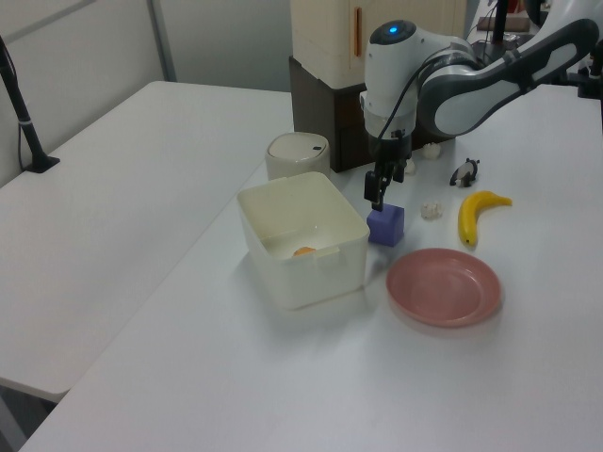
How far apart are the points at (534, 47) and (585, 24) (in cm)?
6.8
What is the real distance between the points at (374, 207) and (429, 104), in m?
0.293
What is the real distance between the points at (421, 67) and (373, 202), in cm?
27.8
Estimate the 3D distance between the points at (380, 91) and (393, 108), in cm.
3.9
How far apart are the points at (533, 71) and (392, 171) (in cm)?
31.6
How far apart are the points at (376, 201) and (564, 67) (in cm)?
38.0
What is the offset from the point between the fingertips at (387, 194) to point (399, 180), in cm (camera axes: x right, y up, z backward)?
2.7, 2.9, -1.9
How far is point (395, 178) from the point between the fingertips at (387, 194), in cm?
4.5
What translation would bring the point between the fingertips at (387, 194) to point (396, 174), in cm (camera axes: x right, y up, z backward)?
1.9, 4.0, -1.5
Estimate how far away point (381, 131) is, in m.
0.969
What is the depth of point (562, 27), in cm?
77.5
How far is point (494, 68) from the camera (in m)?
0.808
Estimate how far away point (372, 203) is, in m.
1.085
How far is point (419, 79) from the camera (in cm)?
89.6
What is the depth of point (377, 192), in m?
1.036
